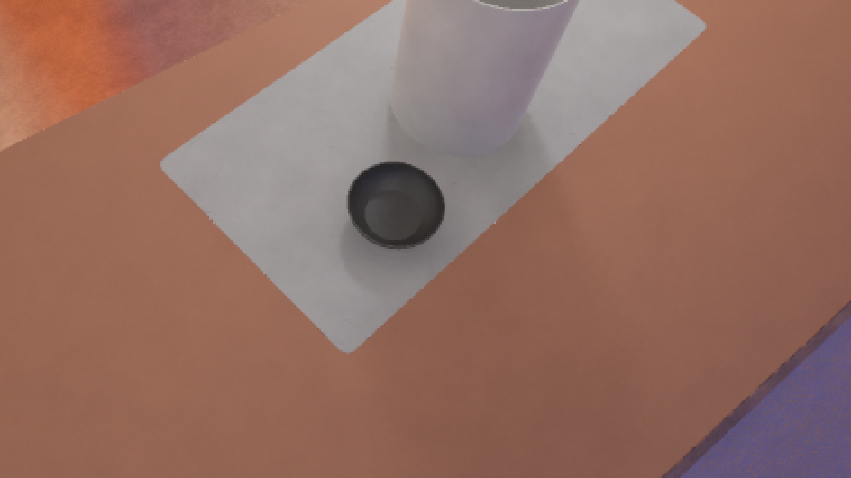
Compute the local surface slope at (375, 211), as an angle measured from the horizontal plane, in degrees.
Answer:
1 degree
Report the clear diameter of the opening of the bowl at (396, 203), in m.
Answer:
0.085 m
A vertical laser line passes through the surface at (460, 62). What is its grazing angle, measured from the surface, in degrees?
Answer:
0 degrees
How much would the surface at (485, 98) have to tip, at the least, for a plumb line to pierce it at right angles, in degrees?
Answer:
90 degrees
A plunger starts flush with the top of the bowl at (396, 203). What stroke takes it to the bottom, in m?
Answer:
0.021 m
